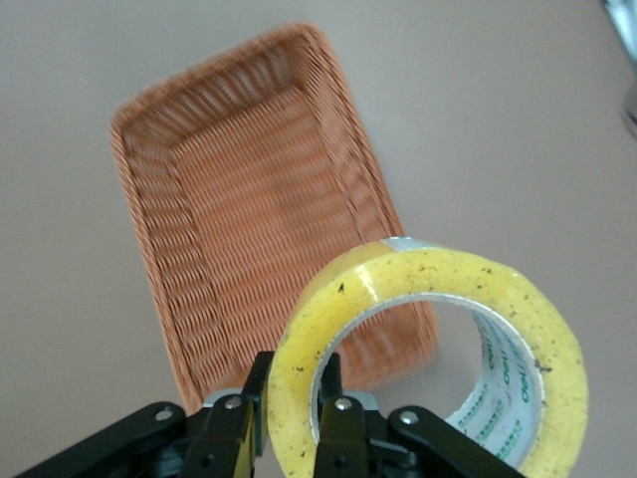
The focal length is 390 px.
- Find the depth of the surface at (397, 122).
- Roughly 41.4 centimeters from the viewpoint.
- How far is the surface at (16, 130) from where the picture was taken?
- Maybe 49.4 centimeters.
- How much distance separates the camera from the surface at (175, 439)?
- It's about 10.7 centimeters away.
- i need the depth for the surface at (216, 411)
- It's roughly 11.4 centimeters from the lens.
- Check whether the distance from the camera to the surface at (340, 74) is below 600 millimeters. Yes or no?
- Yes
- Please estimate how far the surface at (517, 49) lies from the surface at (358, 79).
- Around 16.7 centimeters.
